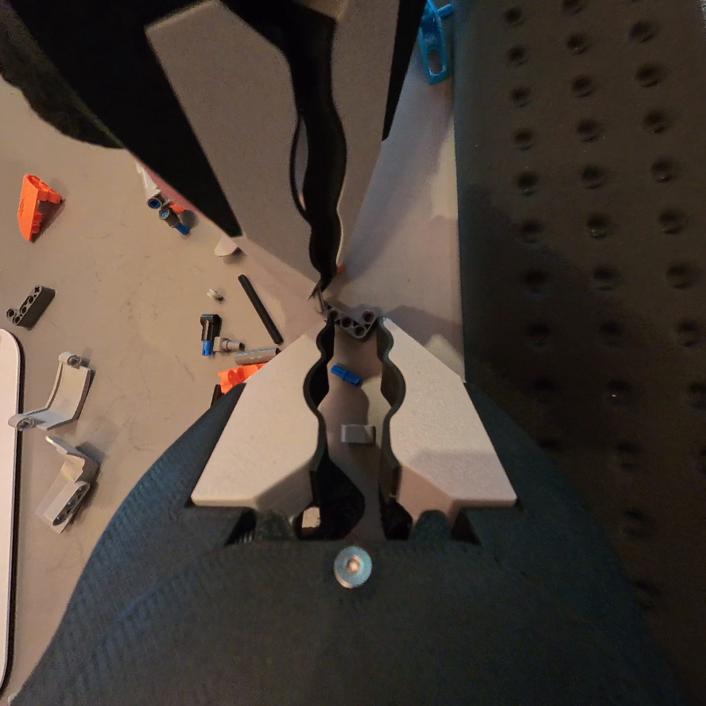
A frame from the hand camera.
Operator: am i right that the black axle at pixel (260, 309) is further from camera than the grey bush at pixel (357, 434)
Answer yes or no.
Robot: yes
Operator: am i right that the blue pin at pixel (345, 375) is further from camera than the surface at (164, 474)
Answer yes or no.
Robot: yes
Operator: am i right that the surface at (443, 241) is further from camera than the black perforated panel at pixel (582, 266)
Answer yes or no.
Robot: yes
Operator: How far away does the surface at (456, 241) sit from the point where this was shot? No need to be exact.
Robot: 0.15 m
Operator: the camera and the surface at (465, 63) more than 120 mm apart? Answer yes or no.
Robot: yes
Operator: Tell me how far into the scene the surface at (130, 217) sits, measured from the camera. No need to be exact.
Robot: 0.20 m
